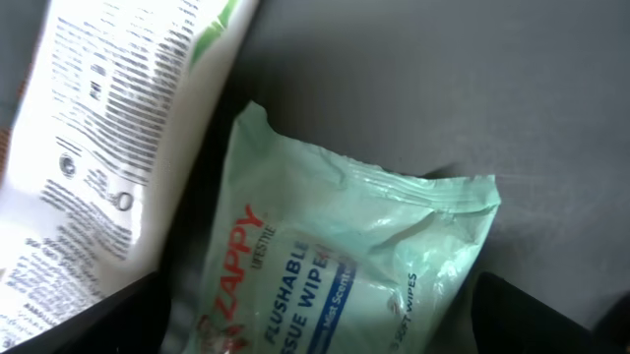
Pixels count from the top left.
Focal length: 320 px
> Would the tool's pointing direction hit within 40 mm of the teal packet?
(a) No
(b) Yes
(b) Yes
